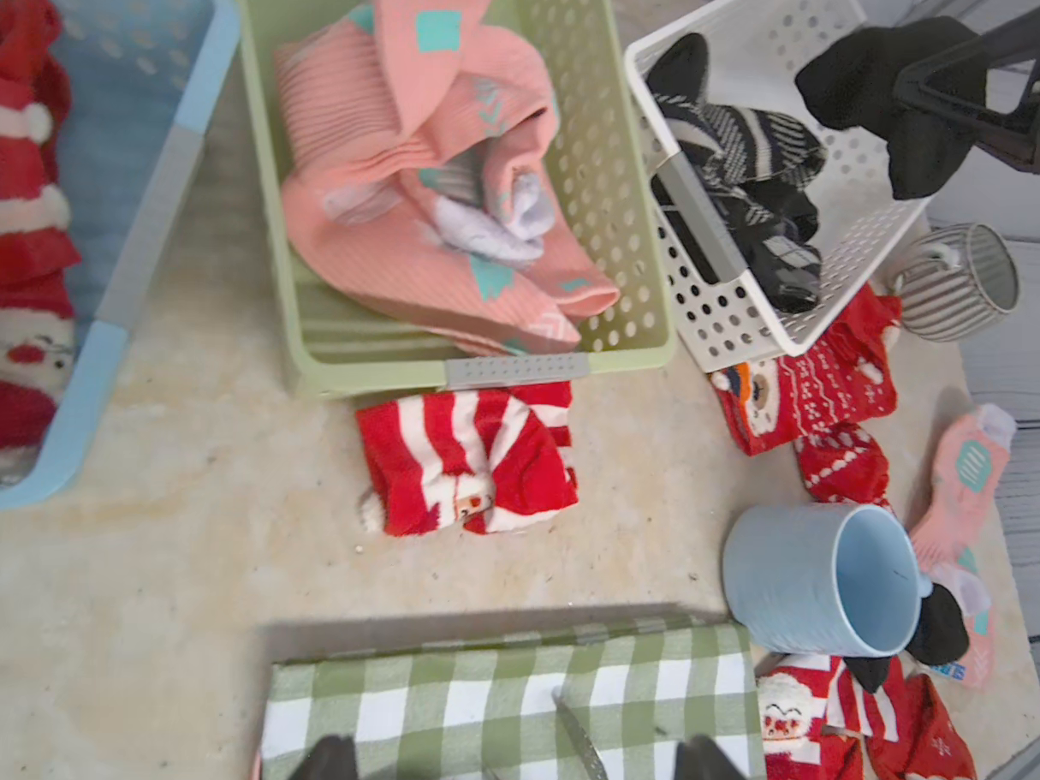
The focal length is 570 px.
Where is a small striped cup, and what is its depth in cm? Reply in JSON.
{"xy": [966, 279], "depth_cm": 50.6}
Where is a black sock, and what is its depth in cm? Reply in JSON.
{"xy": [849, 76], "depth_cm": 32.6}
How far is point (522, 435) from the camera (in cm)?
31.4
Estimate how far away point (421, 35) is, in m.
0.257
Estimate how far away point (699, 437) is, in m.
0.429
